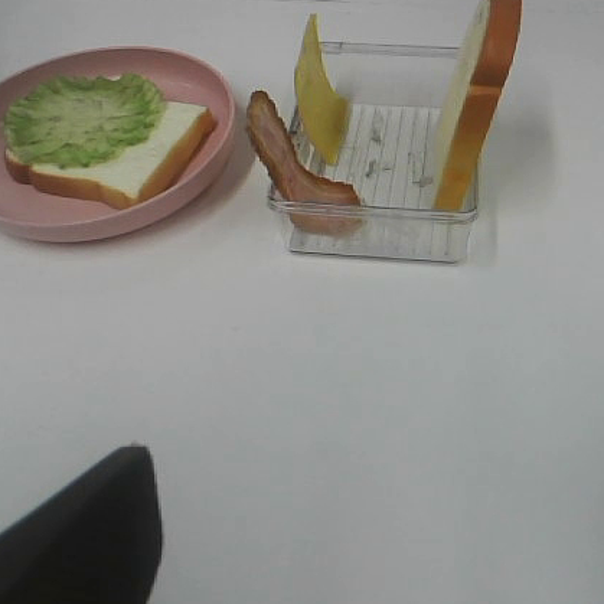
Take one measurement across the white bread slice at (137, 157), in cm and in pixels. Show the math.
Real span: about 12.3 cm
Edges: (37, 187), (204, 138)
Apparent span = sqrt((204 - 37)^2 + (187 - 138)^2) = 174 px
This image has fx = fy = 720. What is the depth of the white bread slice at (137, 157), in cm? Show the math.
Distance from the camera = focal length * real span / apparent span = 720 * 12.3 / 174 = 50.9 cm
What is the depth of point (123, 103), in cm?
55.5
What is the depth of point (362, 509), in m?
0.370
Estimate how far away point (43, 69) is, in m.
0.582
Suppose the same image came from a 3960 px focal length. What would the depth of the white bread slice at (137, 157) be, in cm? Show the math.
Distance from the camera = focal length * real span / apparent span = 3960 * 12.3 / 174 = 279.9 cm
